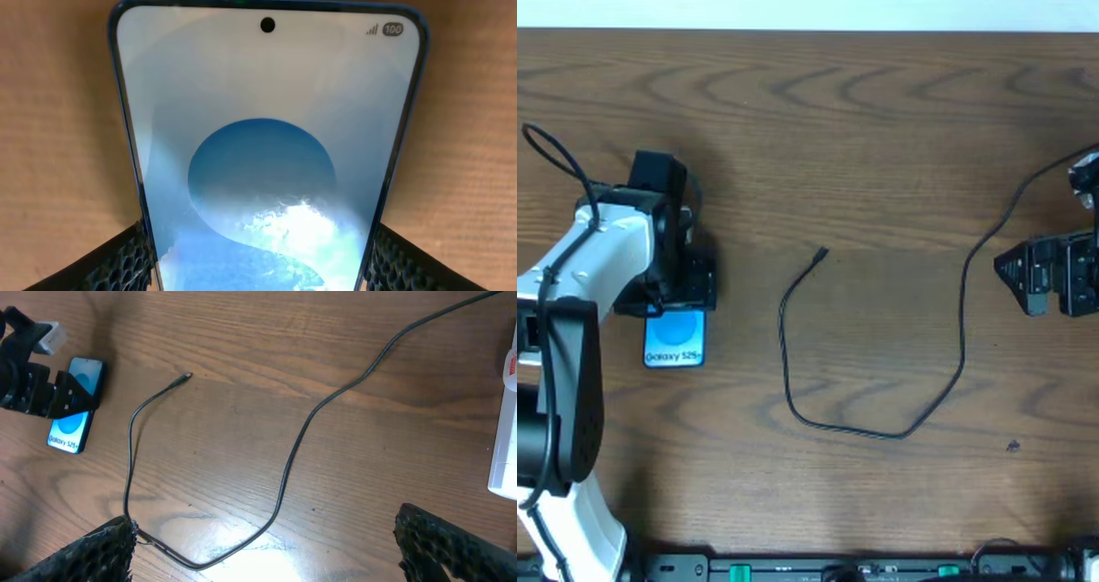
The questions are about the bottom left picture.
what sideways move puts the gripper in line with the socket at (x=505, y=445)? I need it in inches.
It comes to 9.7 in to the right.

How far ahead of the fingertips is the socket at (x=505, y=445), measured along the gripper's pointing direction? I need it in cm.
Something like 15.9 cm.

